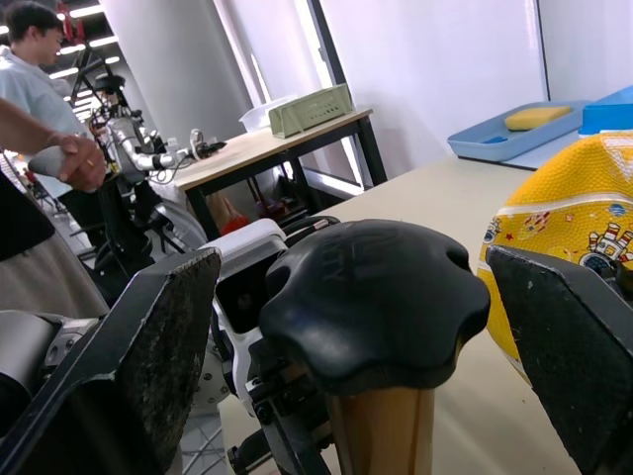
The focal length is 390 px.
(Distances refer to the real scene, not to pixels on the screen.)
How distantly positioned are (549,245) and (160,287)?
238mm

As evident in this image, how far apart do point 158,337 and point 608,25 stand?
0.954 m

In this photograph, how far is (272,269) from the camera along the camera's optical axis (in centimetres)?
9.8

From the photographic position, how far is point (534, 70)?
0.891 meters

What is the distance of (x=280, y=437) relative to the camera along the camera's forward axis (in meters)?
0.174

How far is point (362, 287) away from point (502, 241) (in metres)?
0.209

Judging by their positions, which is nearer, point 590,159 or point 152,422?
point 152,422

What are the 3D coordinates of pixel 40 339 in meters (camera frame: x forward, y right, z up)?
(0.272, -0.198, -0.074)

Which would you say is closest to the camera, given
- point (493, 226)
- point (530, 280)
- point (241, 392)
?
point (530, 280)

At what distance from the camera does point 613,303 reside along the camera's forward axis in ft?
0.217

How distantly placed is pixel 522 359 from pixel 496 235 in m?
0.182

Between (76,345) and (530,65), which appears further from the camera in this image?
(530,65)

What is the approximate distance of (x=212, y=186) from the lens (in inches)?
51.71

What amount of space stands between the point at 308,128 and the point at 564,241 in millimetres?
1338

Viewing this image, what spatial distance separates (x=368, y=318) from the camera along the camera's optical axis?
6.7cm

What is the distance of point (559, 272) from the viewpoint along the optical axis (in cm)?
7.4

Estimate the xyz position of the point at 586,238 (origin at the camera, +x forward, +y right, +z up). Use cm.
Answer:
(22.5, 15.7, -0.2)

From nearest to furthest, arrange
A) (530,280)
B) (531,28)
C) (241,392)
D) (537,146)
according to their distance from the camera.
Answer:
(530,280) < (241,392) < (537,146) < (531,28)

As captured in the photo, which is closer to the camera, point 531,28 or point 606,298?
point 606,298

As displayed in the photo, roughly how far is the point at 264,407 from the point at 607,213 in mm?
212

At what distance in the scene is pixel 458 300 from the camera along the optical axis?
0.074m

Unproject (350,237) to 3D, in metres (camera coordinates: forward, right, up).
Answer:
(0.084, 0.007, 0.000)

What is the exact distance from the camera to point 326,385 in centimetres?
6.4
